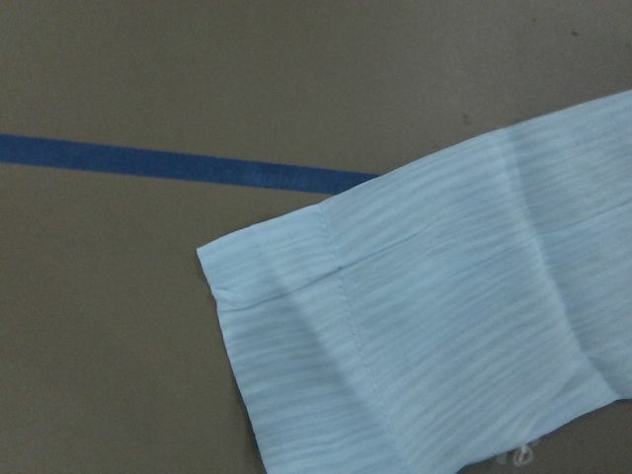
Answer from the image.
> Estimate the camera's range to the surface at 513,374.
Maybe 18 cm.
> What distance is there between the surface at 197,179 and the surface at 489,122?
Looks like 12 cm.
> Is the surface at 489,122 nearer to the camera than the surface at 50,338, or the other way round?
The surface at 50,338 is nearer the lens.
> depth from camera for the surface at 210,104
Maybe 17 cm.
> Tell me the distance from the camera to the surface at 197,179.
16 cm.
